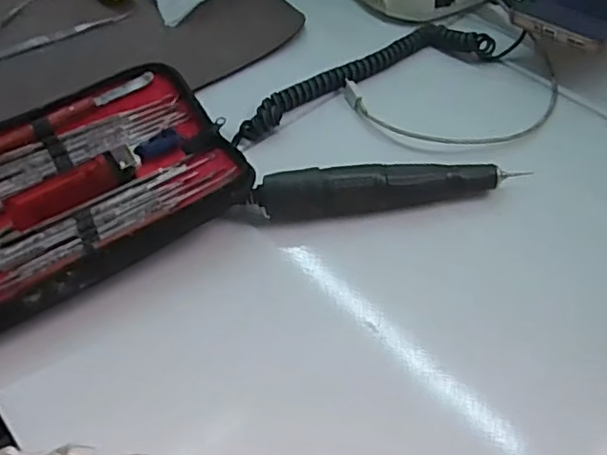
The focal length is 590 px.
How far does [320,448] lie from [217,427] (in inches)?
3.07

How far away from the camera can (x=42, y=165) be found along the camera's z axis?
40.9 cm

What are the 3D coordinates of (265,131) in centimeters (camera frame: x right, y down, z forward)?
(-2.5, -6.7, 41.3)

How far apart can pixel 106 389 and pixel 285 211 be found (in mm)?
172

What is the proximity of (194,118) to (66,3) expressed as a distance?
219 mm

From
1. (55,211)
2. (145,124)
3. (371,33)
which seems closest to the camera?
(55,211)

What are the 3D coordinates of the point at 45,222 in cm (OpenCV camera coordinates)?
(-15.5, -0.3, 37.6)

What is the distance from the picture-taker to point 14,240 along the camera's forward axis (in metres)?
0.370

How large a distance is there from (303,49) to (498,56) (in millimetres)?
156

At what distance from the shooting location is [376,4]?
489 millimetres

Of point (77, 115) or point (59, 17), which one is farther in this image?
point (59, 17)

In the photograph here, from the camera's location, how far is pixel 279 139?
420mm

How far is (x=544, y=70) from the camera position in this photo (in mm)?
433

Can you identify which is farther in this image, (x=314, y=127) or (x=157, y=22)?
(x=157, y=22)

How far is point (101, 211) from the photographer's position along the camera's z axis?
37.4 centimetres

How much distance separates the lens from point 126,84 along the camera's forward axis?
44.2 centimetres

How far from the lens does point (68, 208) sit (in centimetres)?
38.0

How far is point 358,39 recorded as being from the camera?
48.4cm

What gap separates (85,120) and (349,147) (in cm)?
18.3

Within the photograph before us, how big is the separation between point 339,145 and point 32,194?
0.198 metres

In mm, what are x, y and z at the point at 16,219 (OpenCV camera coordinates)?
(-173, -5, 378)

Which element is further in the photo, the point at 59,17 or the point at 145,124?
the point at 59,17

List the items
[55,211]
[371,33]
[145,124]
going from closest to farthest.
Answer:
1. [55,211]
2. [145,124]
3. [371,33]
